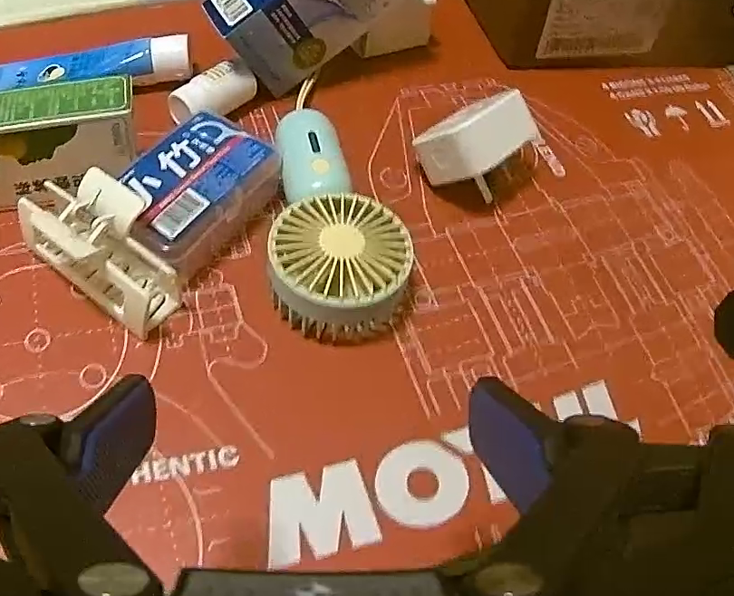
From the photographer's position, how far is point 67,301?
0.291 metres

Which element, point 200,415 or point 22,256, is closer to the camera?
point 200,415

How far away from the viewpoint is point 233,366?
0.288 metres

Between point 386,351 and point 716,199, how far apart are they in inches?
9.74

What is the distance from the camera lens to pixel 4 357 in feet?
0.887

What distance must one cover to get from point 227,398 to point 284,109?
18.5cm

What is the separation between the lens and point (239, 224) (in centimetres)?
32.1

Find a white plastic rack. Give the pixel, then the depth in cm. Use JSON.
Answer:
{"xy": [101, 254], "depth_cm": 26.4}

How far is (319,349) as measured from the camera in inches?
11.73

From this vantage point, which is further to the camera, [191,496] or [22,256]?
[22,256]

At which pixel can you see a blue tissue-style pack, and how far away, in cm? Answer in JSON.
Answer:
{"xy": [200, 183], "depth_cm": 30.2}

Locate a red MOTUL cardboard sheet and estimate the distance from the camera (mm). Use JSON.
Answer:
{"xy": [557, 283], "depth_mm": 337}

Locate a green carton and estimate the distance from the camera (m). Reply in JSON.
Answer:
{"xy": [18, 141], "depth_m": 0.280}

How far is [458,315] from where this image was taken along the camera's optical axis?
0.319 meters

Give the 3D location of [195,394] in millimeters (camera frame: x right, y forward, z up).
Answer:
(-72, 277, -41)

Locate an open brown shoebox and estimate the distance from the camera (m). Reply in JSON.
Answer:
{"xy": [632, 1], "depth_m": 0.400}

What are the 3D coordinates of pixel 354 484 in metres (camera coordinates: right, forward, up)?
(-0.004, 0.267, -0.075)

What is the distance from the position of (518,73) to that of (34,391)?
354 millimetres

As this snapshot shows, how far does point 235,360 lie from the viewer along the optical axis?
0.948 ft

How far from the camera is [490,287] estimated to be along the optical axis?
0.330 metres

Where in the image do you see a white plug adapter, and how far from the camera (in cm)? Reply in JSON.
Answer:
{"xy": [478, 147], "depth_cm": 32.4}

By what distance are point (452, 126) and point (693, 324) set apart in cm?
16.7

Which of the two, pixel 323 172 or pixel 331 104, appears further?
pixel 331 104
